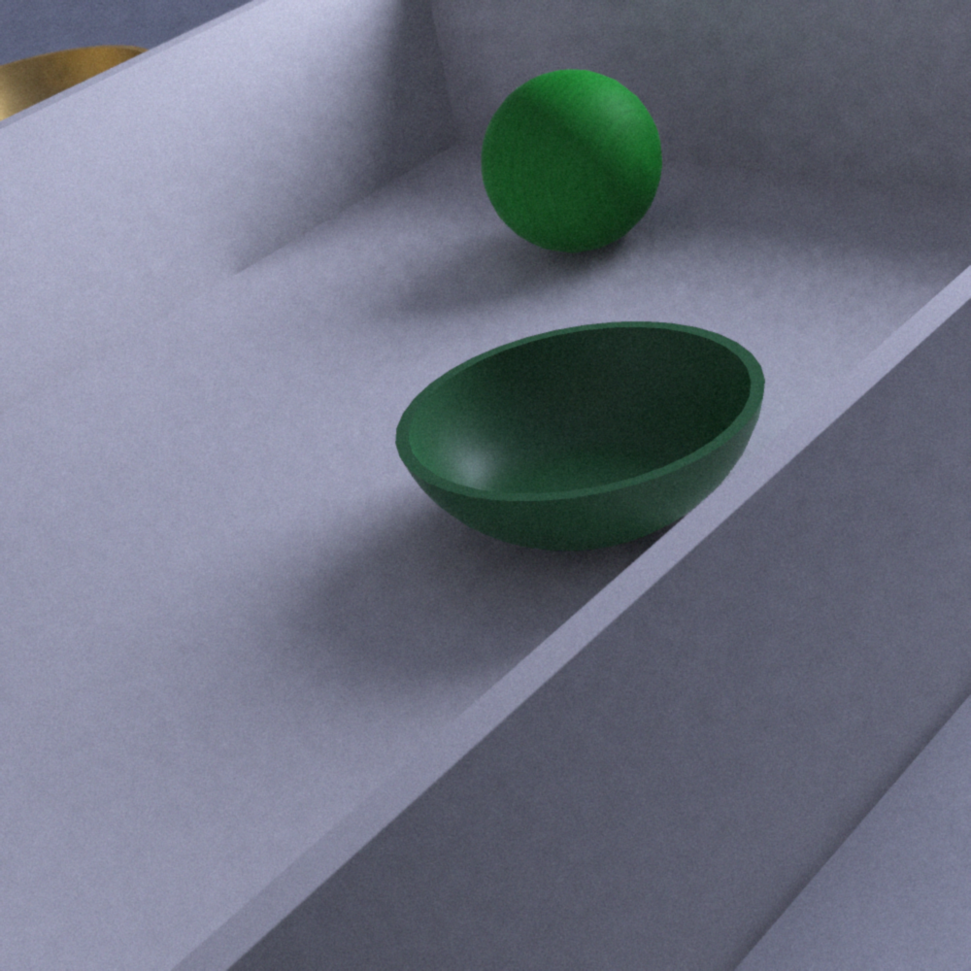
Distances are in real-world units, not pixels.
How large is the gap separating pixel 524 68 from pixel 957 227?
0.17 m

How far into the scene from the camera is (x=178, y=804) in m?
0.38

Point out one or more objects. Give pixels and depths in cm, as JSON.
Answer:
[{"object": "bowl", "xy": [584, 432], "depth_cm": 46.4}]

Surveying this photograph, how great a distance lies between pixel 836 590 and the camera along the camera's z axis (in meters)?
0.32

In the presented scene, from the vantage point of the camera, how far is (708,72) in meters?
0.60

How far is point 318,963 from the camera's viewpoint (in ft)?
0.78

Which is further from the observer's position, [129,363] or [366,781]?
[129,363]

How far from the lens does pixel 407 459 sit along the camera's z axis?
0.43m

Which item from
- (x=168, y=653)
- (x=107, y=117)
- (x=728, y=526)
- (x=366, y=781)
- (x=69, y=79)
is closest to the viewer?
(x=728, y=526)

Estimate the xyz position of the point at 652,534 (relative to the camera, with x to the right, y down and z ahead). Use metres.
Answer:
(0.036, 0.011, 0.430)

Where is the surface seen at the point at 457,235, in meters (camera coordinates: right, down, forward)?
(-0.008, -0.075, 0.602)

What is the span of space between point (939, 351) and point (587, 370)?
14.5 cm

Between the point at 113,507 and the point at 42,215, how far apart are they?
104mm

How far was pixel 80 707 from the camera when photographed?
0.41 m

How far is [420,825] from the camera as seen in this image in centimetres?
24.8

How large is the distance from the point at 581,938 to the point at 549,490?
0.585 ft

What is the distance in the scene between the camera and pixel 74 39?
14.745ft

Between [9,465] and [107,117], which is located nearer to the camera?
[9,465]
